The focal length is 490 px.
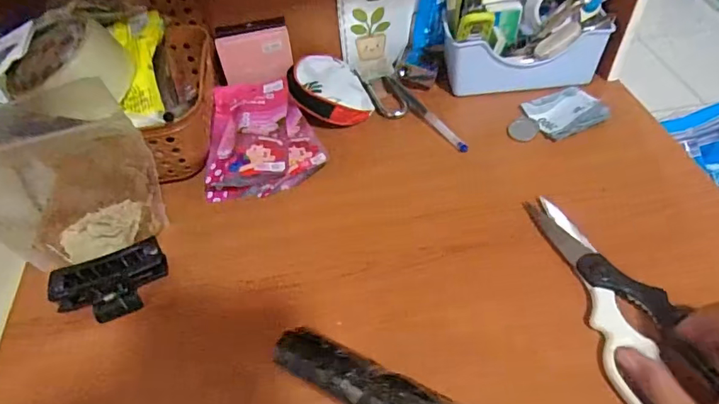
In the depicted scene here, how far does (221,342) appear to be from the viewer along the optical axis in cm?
36.9

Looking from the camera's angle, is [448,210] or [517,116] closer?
[448,210]

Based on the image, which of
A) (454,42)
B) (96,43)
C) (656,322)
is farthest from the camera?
(454,42)

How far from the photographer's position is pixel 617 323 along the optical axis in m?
0.340

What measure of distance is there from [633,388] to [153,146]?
396mm

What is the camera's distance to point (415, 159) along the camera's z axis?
47.2cm

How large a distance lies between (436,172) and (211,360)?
0.827ft

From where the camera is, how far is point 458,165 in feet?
1.513

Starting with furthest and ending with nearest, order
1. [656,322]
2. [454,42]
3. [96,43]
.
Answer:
[454,42]
[96,43]
[656,322]

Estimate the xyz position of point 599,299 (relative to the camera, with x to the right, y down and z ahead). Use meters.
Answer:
(0.175, 0.071, 0.356)

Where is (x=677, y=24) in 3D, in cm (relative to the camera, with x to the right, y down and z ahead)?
(130.8, -73.0, 201.6)

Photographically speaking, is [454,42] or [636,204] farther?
[454,42]

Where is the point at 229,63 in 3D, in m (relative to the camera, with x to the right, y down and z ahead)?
(-0.136, -0.145, 0.513)

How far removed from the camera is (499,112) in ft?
1.661

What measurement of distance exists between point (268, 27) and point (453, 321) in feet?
1.174

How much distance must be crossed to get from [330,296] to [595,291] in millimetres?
198

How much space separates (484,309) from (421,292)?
4.9 cm

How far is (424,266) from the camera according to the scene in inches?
15.55

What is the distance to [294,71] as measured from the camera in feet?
1.667

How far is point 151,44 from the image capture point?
1.445 ft

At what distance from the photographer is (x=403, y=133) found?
0.500 metres

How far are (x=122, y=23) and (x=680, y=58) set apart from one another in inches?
88.75

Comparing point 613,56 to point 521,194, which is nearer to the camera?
point 521,194
